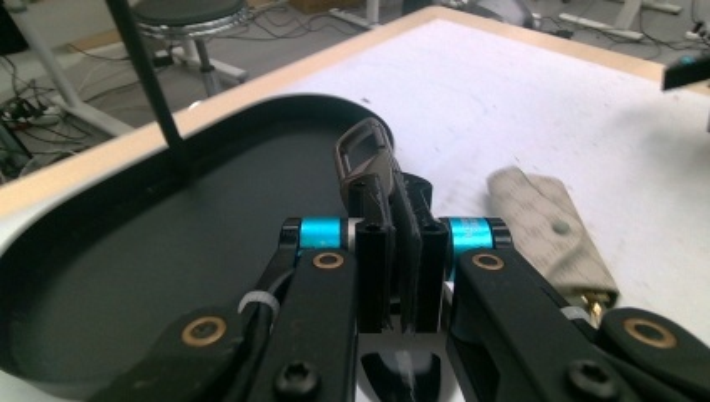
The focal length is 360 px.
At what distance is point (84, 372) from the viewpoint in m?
0.195

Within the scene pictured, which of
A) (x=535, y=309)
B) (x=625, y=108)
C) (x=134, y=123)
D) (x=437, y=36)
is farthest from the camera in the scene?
(x=134, y=123)

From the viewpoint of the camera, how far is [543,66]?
0.469 m

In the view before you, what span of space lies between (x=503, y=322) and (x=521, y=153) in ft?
1.081

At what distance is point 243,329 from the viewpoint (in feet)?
0.195

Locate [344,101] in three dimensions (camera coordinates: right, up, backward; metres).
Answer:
(-0.009, 0.094, -0.346)

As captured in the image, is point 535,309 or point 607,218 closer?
point 535,309

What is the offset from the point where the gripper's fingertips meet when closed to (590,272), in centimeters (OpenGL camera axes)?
(13.2, -3.7, -10.4)

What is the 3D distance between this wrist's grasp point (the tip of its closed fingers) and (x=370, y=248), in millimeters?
30

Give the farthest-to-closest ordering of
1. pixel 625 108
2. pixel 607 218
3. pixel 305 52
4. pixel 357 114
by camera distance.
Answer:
1. pixel 305 52
2. pixel 625 108
3. pixel 357 114
4. pixel 607 218

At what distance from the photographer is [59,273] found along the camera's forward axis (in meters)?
0.238

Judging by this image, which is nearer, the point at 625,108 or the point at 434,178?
the point at 434,178

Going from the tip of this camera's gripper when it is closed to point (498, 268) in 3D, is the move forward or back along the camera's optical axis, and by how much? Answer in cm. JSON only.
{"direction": "back", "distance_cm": 4.1}

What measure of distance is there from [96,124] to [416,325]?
70.31 inches

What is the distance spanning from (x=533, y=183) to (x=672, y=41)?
264.2 cm

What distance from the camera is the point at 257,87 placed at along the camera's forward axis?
459 mm

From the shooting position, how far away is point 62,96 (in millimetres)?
1581

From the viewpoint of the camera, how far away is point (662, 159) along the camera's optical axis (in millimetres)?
339

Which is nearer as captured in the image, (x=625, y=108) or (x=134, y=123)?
(x=625, y=108)

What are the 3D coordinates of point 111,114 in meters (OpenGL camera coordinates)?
(-1.079, 0.381, -1.604)

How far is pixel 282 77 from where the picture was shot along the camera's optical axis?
48.0cm

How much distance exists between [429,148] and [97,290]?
29.0cm

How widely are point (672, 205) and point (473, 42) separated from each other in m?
0.336

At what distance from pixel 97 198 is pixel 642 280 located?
0.388 meters

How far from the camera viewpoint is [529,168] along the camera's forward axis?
1.094 ft

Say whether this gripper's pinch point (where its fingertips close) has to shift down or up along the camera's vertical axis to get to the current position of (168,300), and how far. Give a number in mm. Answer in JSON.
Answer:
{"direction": "down", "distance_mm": 57}

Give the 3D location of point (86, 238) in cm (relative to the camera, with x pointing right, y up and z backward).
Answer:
(-19.1, -2.8, -25.8)
